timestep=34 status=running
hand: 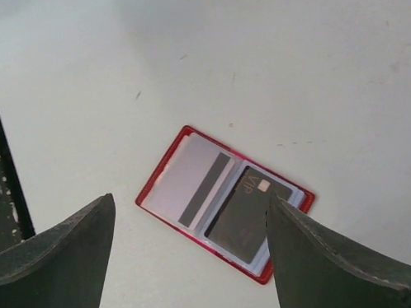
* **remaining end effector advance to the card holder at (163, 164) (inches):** 6.3
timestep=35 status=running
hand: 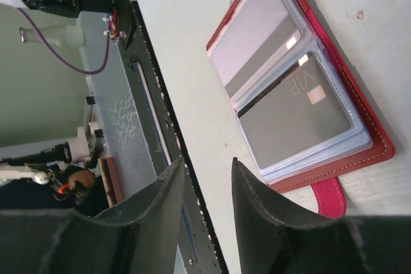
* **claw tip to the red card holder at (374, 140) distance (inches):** 3.7
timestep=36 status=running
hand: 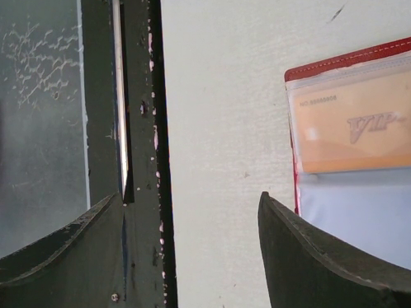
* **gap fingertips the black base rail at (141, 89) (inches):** 9.7
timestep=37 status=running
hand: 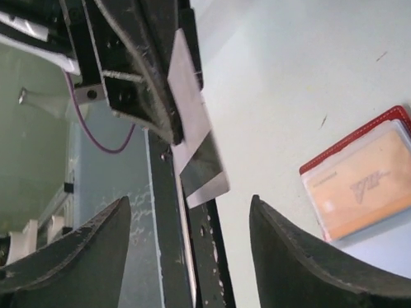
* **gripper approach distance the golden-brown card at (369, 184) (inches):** 3.0
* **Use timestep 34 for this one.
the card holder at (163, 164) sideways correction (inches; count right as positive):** -1.2
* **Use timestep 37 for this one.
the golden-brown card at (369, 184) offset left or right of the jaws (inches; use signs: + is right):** 5.4
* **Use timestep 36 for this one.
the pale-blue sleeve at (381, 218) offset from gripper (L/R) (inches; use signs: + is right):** 4.7
